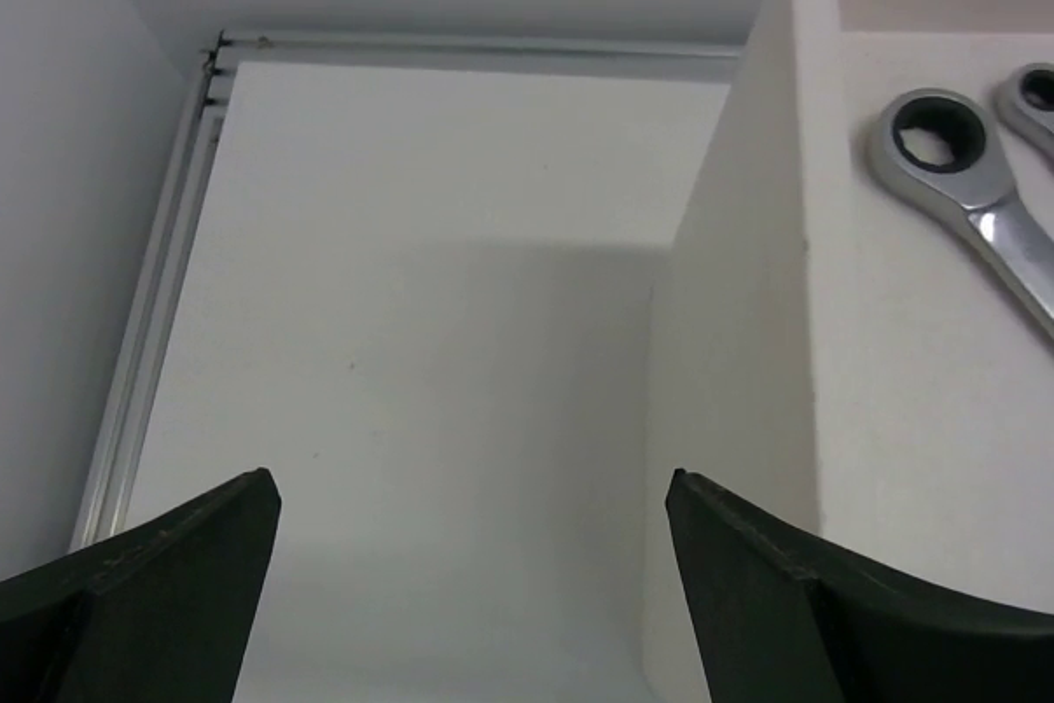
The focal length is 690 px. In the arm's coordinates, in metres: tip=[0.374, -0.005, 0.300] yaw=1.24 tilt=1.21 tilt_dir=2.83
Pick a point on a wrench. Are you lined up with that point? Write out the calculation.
Wrench: pixel (970, 193)
Going straight down, the gripper lands at: (511, 590)
Offset right in the image ~ 0.152 m
Offset up in the image ~ 0.099 m
Image right, in the arm's axes = (cos(yaw), sin(yaw)) = (cos(1.24), sin(1.24)) = (0.325, 0.946)
Image up, in the arm's axes = (-sin(yaw), cos(yaw)) = (-0.946, 0.325)
Move = offset right * image right + offset up * image up = 0.152 * (0.325, 0.946) + 0.099 * (-0.946, 0.325) = (-0.044, 0.176) m
Target = tip + move = (0.374, -0.005) + (-0.044, 0.176) = (0.330, 0.171) m
Distance to move = sqrt((-0.044)**2 + 0.176**2) = 0.181 m
Lined up (within 0.02 m)? 0.181 >= 0.02, so no
